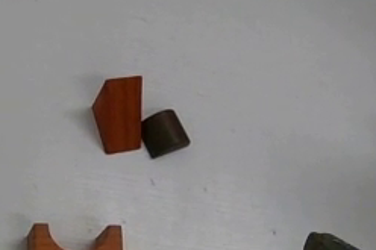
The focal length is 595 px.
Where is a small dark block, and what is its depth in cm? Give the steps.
Pixel: (166, 132)
Opposite edges: (153, 114), (172, 152)
Apparent size = sqrt((172 - 153)^2 + (152 - 114)^2) = 42 px
True size: about 3.2 cm
Distance = focal length * true size / apparent size = 595 * 3.2 / 42 = 45.3 cm
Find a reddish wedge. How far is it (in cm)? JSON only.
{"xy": [118, 114], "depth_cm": 43.2}
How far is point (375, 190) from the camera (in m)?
0.517
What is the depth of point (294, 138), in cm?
50.6
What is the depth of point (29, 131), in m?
0.427
